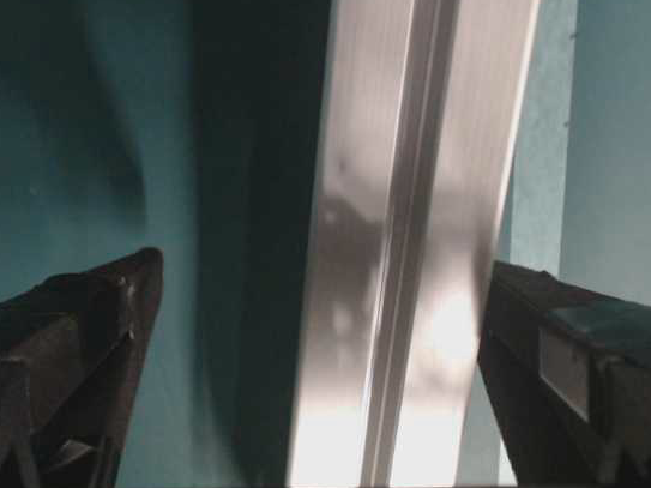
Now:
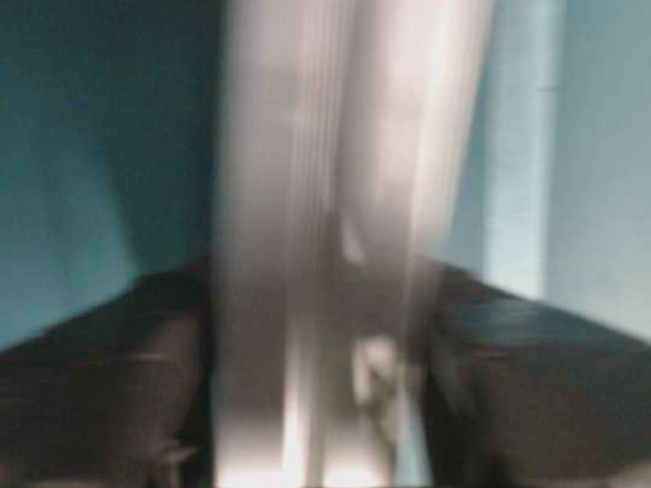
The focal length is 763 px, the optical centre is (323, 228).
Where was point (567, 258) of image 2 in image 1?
[580, 271]
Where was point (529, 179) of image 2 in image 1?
[548, 200]
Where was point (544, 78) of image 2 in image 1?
[565, 112]
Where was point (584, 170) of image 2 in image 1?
[597, 194]
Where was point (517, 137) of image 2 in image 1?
[539, 163]
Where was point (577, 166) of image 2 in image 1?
[591, 190]
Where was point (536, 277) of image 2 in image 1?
hidden
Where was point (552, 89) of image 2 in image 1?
[571, 122]
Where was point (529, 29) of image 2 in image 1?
[552, 69]
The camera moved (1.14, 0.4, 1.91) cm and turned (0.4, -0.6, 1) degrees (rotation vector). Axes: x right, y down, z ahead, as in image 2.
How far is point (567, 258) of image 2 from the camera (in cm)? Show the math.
Same point in image 1: (580, 271)
Lens distortion: small
With the camera's turn undone = (580, 271) rotated by (-0.4, 0.6, -1) degrees = (590, 272)
Shift in x = 590 - 567 = 23 px
Pixels from centre = 590 - 323 = 267 px
Depth = (focal length · move right - pixels from centre · move ahead) / shift = (763 · 1.14 - 267 · 1.91) / 23 = (869.82 - 509.97) / 23 = 359.85 / 23 = 15.6 cm
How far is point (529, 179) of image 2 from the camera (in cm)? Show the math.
Same point in image 1: (548, 200)
Lens distortion: small
With the camera's turn undone = (548, 200) rotated by (-0.4, 0.6, -1) degrees = (556, 201)
Shift in x = 556 - 529 = 27 px
Pixels from centre = 556 - 323 = 233 px
Depth = (focal length · move right - pixels from centre · move ahead) / shift = (763 · 1.14 - 233 · 1.91) / 27 = (869.82 - 445.03) / 27 = 424.79 / 27 = 15.7 cm
